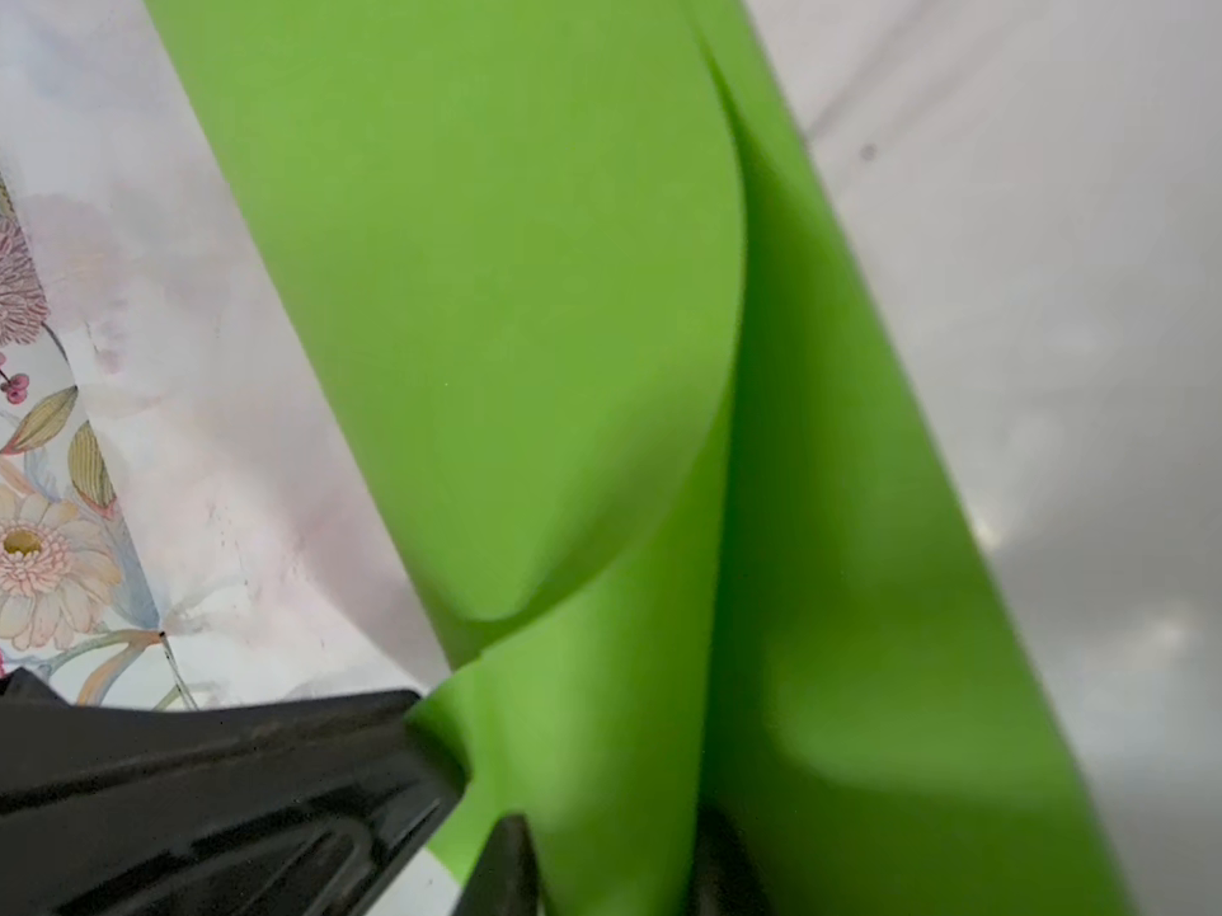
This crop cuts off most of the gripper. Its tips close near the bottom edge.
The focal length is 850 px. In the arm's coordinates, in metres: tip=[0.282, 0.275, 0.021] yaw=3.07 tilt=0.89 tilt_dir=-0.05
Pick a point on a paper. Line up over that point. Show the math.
Paper: at (471, 181)
Spot straight below the gripper: (673, 798)
Gap right in the picture: about -0.023 m
Gap up in the picture: about 0.066 m
Picture right, in the arm's axes = (cos(yaw), sin(yaw)) = (cos(3.07), sin(3.07)) = (-0.997, 0.072)
Picture up, in the arm's axes = (-sin(yaw), cos(yaw)) = (-0.072, -0.997)
Move = gap right * picture right + gap up * picture up = -0.023 * (-0.997, 0.072) + 0.066 * (-0.072, -0.997) = (0.018, -0.067) m
New position = tip + move = (0.282, 0.275) + (0.018, -0.067) = (0.300, 0.208) m
Distance to move = sqrt(0.018^2 + (-0.067)^2) = 0.069 m
Lined up to begin with (within 0.02 m)? 0.069 >= 0.02, so no
